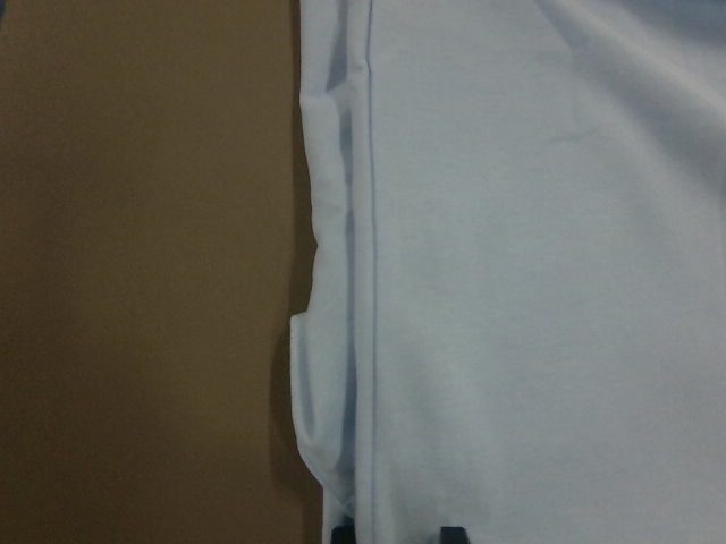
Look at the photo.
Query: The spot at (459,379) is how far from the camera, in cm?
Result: roughly 17.0 cm
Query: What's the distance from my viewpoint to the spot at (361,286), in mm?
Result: roughly 170 mm
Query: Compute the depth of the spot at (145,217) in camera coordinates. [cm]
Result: roughly 17.3 cm
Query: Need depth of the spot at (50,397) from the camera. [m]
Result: roughly 0.156 m
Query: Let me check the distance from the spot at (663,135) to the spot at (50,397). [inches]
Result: roughly 9.2 in
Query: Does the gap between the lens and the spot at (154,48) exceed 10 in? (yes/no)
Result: no
